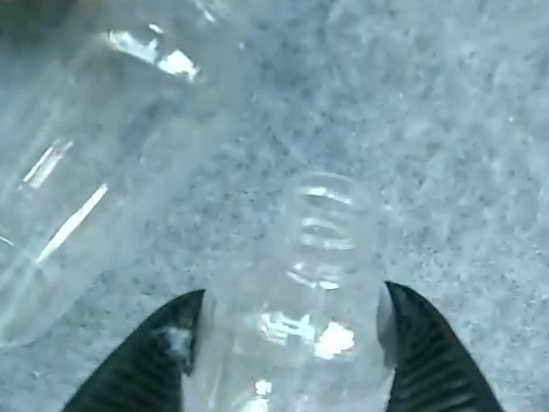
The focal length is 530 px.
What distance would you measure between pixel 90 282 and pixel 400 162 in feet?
0.33

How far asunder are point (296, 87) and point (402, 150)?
0.03 m

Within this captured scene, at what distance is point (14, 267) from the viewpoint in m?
0.17

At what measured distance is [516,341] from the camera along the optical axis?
0.16 metres

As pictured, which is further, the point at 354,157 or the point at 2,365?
the point at 2,365

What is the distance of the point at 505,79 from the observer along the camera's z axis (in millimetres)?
135

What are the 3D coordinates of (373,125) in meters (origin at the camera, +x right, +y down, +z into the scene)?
(0.027, -0.022, 0.142)

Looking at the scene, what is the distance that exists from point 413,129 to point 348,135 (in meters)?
0.02

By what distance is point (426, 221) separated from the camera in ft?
0.49

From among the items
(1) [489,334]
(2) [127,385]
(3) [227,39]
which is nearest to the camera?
(2) [127,385]

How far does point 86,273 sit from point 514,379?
0.14m

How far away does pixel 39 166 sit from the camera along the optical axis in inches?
6.03

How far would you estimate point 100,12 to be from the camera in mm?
137

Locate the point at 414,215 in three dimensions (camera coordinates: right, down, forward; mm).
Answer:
(41, 3, 151)

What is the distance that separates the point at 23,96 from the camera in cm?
14.6

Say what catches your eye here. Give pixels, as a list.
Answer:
- clear bottle (317,321)

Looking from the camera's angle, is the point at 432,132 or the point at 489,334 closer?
the point at 432,132

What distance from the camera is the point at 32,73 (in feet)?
0.47
